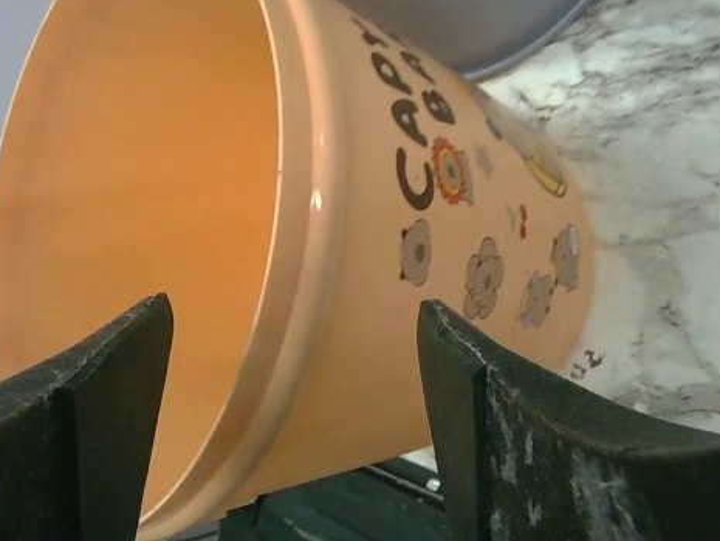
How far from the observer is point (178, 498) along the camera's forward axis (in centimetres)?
18.3

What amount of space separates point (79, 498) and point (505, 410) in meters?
0.066

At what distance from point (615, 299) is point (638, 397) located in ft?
0.168

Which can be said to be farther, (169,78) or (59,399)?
(169,78)

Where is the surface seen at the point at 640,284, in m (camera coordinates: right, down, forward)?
(0.147, 0.007, 0.330)

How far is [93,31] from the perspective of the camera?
0.284m

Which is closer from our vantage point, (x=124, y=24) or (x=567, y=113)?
(x=124, y=24)

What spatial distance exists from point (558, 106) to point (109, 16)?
25.5 cm

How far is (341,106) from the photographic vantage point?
16.8cm

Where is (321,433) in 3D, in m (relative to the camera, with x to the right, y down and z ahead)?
(-0.013, 0.051, 0.195)

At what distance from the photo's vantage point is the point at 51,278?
332 mm

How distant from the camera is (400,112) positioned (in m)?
0.199

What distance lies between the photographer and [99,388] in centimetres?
10.1

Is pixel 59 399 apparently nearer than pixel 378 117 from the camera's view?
Yes

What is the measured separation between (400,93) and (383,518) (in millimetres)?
320

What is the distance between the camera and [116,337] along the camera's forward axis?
0.115 metres

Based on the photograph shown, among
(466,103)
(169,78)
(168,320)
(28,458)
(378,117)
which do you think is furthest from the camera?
(169,78)

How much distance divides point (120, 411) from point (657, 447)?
8.9 cm

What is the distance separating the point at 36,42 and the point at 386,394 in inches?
9.29

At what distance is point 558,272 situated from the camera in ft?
0.945

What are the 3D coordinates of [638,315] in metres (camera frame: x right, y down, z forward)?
(0.145, 0.023, 0.329)

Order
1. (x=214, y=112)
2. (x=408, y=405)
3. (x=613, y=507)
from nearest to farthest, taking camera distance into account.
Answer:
(x=613, y=507) → (x=408, y=405) → (x=214, y=112)

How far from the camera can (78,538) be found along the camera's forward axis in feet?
0.306
